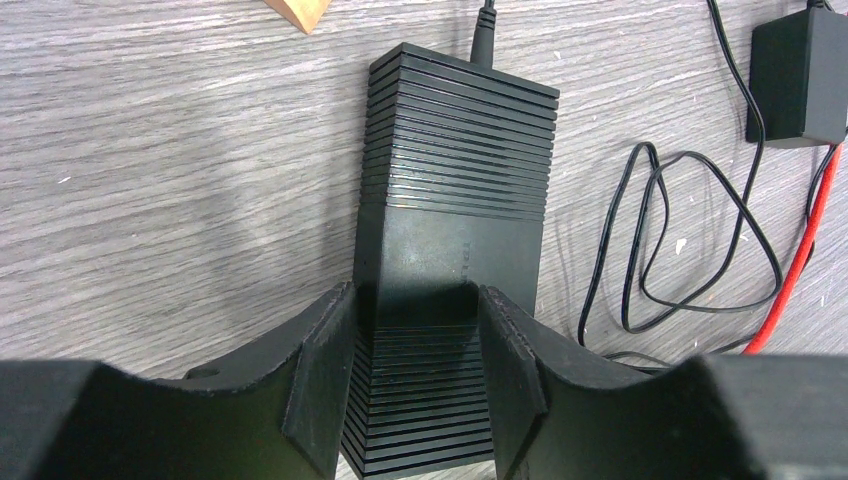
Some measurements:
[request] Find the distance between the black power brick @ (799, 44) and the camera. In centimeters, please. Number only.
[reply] 23.8
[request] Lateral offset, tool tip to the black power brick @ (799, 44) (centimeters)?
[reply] right: 21.1
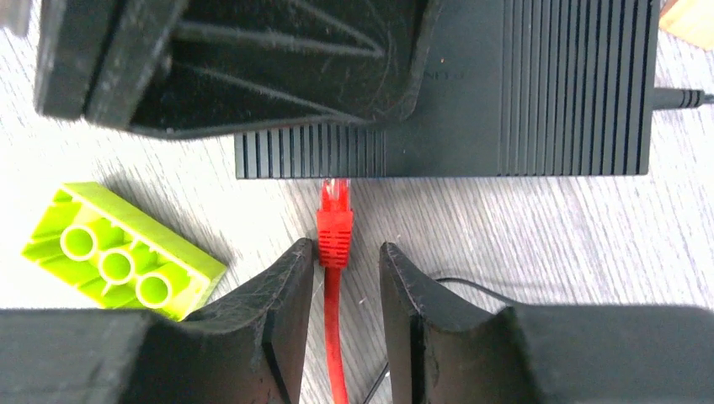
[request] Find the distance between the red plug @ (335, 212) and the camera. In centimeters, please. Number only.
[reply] 13.9
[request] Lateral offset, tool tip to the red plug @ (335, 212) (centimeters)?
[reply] left: 0.3
